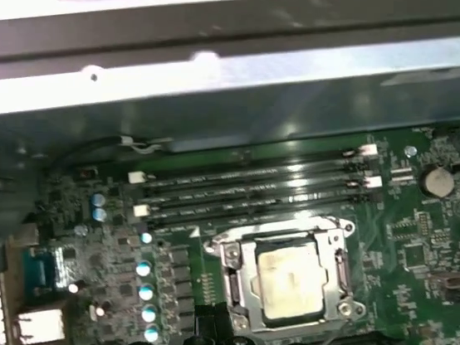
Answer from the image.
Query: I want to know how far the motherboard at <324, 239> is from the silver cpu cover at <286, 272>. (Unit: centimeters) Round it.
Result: 3
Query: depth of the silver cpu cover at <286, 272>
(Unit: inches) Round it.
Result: 8
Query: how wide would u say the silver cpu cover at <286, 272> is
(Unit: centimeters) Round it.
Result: 8
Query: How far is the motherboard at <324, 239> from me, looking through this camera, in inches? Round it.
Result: 8
